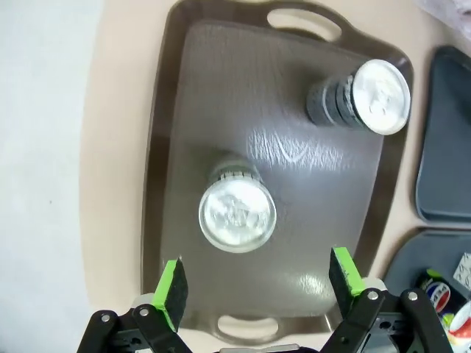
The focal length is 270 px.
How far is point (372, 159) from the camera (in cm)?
29.7
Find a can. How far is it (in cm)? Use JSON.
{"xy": [238, 209], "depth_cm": 17.7}
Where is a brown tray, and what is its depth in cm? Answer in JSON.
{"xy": [236, 76], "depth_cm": 26.6}
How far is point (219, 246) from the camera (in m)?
0.182
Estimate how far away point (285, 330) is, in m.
0.336
